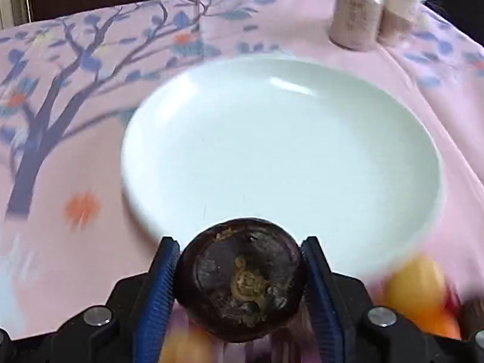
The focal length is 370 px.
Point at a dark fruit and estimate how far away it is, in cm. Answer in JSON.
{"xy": [242, 274], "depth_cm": 10.1}
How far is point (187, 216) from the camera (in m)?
0.260
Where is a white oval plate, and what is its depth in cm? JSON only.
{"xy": [301, 145], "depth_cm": 32.1}
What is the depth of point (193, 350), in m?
0.174
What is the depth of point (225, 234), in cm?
10.9
